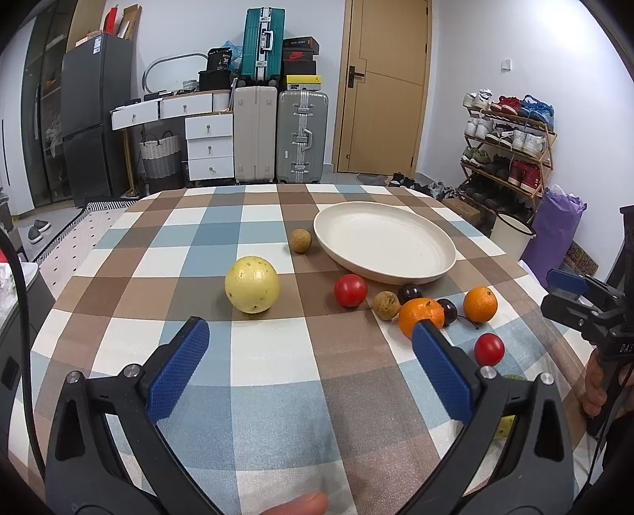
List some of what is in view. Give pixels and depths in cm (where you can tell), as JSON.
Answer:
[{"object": "shoe rack", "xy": [511, 135]}, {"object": "empty cream plate", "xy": [384, 242], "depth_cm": 33.9}, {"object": "yellow round fruit", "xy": [253, 284], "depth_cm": 19.3}]

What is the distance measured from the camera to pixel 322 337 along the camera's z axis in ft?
0.652

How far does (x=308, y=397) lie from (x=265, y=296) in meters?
0.089

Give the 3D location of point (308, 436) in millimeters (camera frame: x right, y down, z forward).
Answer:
(-2, 122, 124)

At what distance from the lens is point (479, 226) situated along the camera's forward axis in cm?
137.2

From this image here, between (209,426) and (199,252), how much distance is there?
217 millimetres

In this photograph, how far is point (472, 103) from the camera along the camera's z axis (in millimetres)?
1204

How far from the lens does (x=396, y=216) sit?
39.3 cm

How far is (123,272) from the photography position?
0.774 feet

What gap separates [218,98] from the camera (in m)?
1.345

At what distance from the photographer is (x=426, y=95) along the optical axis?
1.927 m

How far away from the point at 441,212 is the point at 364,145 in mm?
1940

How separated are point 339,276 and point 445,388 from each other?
206mm

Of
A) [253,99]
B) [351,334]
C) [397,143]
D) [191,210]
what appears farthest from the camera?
[397,143]

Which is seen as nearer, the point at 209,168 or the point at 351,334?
the point at 351,334

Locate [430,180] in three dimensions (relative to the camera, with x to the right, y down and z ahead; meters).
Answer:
(1.228, -0.704, 2.213)

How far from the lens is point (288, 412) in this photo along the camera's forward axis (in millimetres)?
138

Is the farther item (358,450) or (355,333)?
(355,333)
